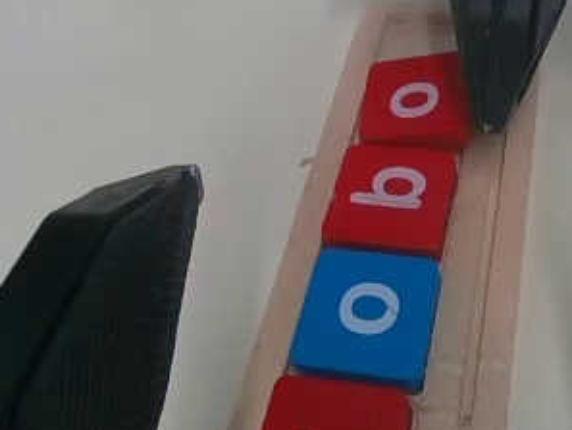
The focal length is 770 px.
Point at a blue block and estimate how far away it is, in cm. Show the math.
Position in the image: (368, 309)
Edges: (304, 303), (433, 328)
Apparent size = sqrt((433 - 304)^2 + (328 - 303)^2) = 131 px
Physical size: about 3.1 cm
Distance from the camera = focal length * physical size / apparent size = 770 * 3.1 / 131 = 18.2 cm
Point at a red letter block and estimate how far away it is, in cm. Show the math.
Position in the image: (393, 189)
Edges: (335, 191), (449, 205)
Apparent size = sqrt((449 - 335)^2 + (205 - 191)^2) = 115 px
Physical size: about 3.0 cm
Distance from the camera = focal length * physical size / apparent size = 770 * 3.0 / 115 = 20.1 cm
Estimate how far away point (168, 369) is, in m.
0.09
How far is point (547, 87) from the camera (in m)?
0.23
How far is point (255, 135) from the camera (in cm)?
23.2
